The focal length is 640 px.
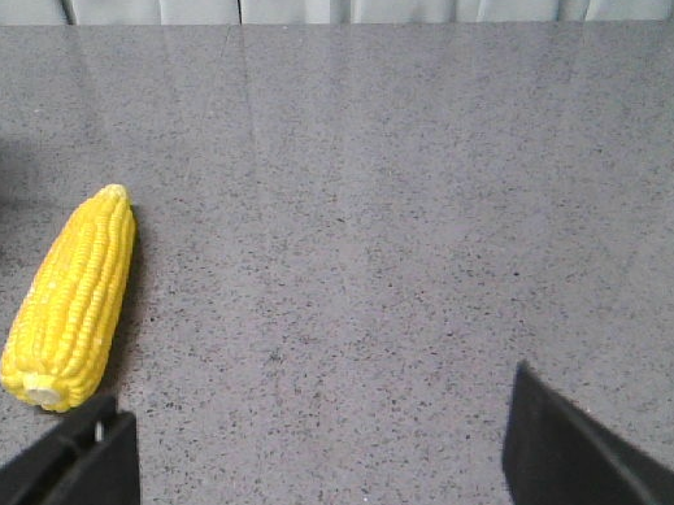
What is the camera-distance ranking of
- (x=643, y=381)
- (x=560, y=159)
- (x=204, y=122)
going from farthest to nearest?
1. (x=204, y=122)
2. (x=560, y=159)
3. (x=643, y=381)

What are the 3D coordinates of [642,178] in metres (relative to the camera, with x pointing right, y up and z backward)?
(0.232, 0.056, -0.504)

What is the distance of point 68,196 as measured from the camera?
1.581 ft

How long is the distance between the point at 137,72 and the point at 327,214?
0.302 metres

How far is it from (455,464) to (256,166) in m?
0.288

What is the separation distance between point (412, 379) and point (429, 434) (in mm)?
35

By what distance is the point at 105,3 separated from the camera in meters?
0.716

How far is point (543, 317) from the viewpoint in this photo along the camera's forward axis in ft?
1.291

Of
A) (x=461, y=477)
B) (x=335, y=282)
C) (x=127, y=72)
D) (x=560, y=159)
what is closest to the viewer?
(x=461, y=477)

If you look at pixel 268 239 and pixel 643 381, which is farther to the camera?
pixel 268 239

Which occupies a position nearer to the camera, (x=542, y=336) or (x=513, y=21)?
(x=542, y=336)

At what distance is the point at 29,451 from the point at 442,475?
256mm

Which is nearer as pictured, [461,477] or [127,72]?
[461,477]

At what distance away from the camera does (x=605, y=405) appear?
347 millimetres

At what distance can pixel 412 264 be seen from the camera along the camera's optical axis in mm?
428

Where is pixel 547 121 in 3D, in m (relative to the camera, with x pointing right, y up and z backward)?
(0.181, 0.113, -0.568)

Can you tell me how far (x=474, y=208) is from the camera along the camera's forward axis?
474mm

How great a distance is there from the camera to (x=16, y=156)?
1.716 feet

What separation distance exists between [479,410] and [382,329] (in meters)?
0.074

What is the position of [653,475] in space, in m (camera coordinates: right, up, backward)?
(0.040, -0.028, -0.083)

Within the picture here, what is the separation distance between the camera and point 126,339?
14.81 inches

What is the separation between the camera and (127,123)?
0.564 meters

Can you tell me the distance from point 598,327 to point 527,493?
30.6 centimetres
